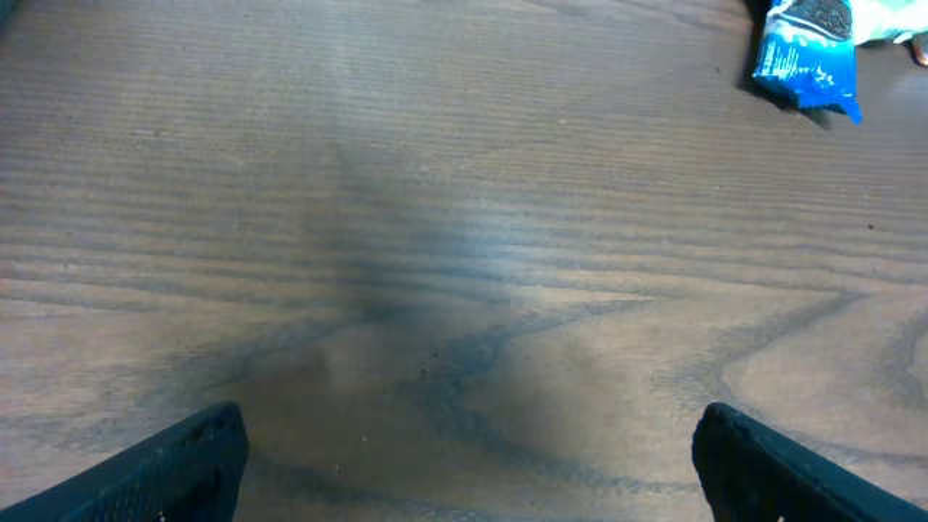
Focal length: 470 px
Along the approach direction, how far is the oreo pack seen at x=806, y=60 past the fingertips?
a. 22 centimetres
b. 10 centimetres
a

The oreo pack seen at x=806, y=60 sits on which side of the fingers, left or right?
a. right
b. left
a

